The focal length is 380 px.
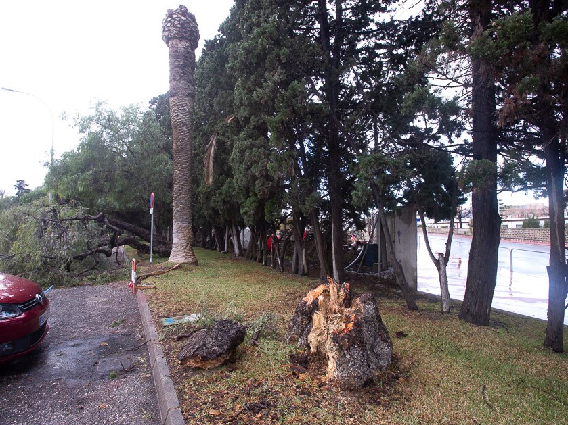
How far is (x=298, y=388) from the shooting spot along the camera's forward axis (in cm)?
359

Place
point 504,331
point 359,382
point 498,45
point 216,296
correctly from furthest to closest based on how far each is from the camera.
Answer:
1. point 216,296
2. point 504,331
3. point 498,45
4. point 359,382

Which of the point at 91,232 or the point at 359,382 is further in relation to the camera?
the point at 91,232

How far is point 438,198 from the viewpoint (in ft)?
30.8

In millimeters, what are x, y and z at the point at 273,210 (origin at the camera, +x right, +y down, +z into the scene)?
(-325, -63, 11478)

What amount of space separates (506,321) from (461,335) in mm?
1838

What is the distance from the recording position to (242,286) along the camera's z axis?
363 inches

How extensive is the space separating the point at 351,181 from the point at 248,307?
15.3 feet

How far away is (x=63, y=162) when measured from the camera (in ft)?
59.1

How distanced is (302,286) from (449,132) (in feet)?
16.6

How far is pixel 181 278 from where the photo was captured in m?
10.6

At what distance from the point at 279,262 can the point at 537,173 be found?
9047 millimetres

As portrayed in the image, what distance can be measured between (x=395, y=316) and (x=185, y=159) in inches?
393

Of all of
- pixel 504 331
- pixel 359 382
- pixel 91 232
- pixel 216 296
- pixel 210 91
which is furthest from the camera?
pixel 210 91

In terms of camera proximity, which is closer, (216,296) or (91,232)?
(216,296)

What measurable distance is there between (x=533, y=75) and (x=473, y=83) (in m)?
1.15

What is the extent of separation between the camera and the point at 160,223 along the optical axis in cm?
2326

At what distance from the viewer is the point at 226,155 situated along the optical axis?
47.8ft

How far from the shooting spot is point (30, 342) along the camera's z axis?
14.6 feet

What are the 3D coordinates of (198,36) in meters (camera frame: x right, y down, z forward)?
(-3.20, -6.63, 14.30)

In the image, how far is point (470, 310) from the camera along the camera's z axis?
6310 mm

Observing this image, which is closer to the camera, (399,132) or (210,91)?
(399,132)

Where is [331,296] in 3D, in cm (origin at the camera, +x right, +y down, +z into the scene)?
(54, 96, 437)
